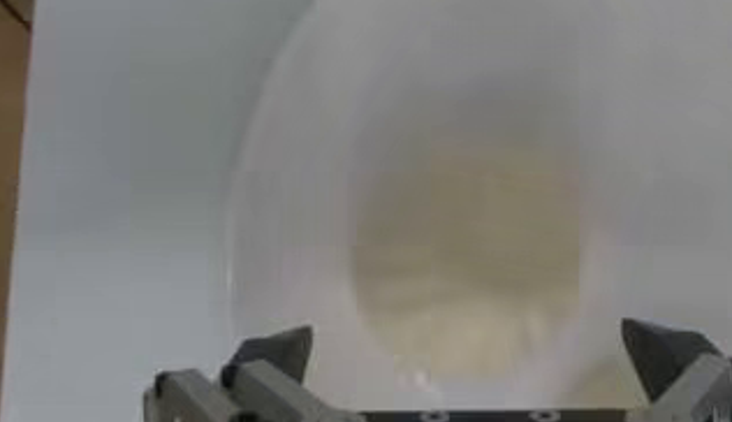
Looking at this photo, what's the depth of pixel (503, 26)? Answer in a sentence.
In camera coordinates, pixel (503, 26) has a depth of 25.5 cm.
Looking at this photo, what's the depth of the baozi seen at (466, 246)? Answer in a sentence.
In camera coordinates, the baozi seen at (466, 246) has a depth of 27.1 cm.
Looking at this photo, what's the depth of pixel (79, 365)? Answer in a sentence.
In camera coordinates, pixel (79, 365) has a depth of 28.1 cm.
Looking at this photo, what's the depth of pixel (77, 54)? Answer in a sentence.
In camera coordinates, pixel (77, 54) has a depth of 26.3 cm.
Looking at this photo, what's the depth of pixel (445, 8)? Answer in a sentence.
In camera coordinates, pixel (445, 8) has a depth of 24.9 cm.
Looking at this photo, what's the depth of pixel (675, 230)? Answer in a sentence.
In camera coordinates, pixel (675, 230) has a depth of 27.4 cm.
